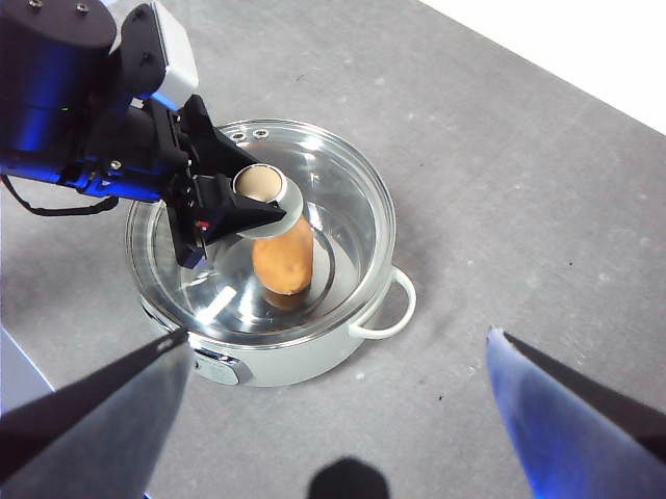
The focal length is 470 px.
which way from the pot at (313, 355) are the jaws in the image, right or left? Answer: Right
which one's farther from the fingertips, the potato at (283, 261) or the lid at (343, 199)? Answer: The lid
Which way in the image should the gripper move, vertically, to close in on the pot at (313, 355)? Reply with up or down. Answer: Down
Does a forward translation of 34 cm leave the gripper's fingertips short of the point level with the pot at (313, 355)? Answer: No
